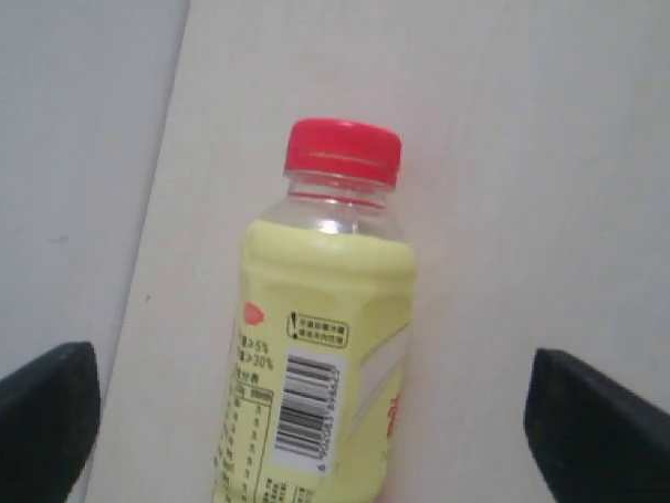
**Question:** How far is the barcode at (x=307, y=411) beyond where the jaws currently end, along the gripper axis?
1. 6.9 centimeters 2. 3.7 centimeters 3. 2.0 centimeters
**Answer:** 2

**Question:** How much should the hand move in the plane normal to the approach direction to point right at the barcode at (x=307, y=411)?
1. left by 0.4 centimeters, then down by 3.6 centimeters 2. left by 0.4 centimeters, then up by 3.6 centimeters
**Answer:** 1

